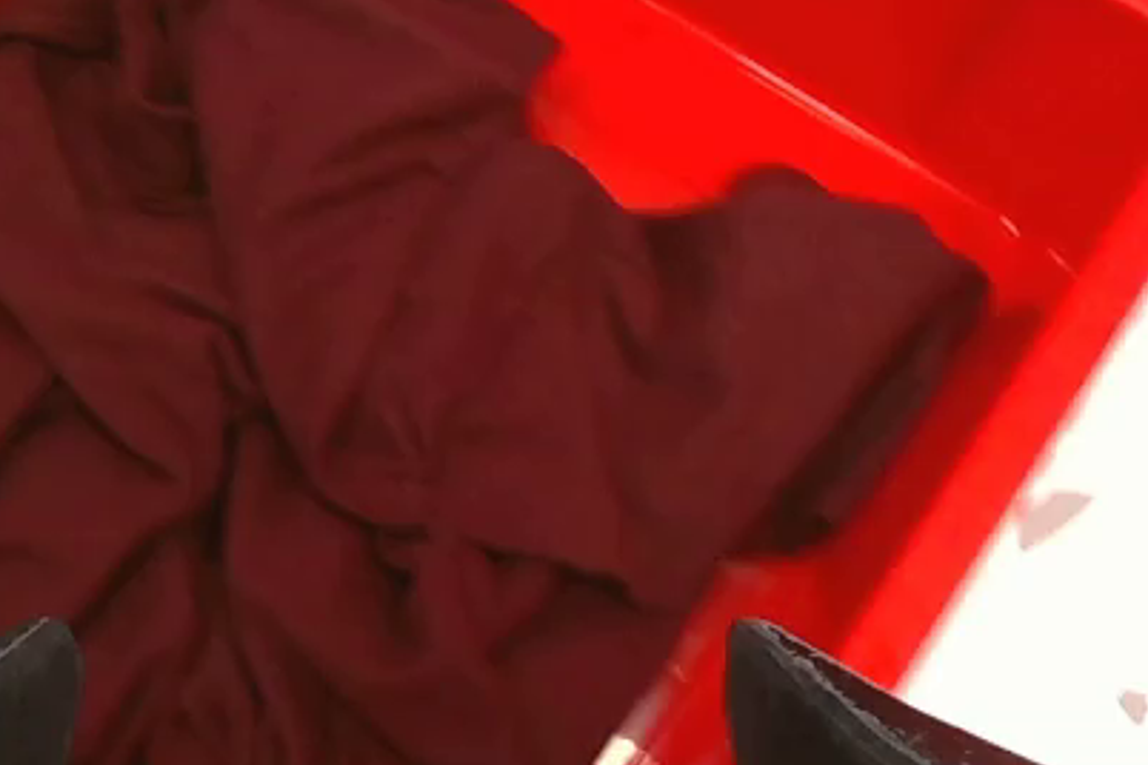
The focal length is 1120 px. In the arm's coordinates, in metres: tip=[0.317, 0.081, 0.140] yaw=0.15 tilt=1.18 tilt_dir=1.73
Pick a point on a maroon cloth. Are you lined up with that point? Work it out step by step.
Maroon cloth: pixel (207, 338)
Where the gripper would land if lowered vertically: (421, 720)
Offset right in the picture ≈ -0.050 m
Offset up in the picture ≈ 0.085 m
Picture right, in the arm's axes = (cos(yaw), sin(yaw)) = (cos(0.15), sin(0.15)) = (0.989, 0.149)
Picture up, in the arm's axes = (-sin(yaw), cos(yaw)) = (-0.149, 0.989)
Move = offset right × picture right + offset up × picture up = -0.050 × (0.989, 0.149) + 0.085 × (-0.149, 0.989) = (-0.062, 0.077) m
New position = tip + move = (0.317, 0.081) + (-0.062, 0.077) = (0.255, 0.158) m
Distance to move = √((-0.062)² + 0.077²) = 0.099 m
Lined up (within 0.02 m)? 0.099 ≥ 0.02, so no
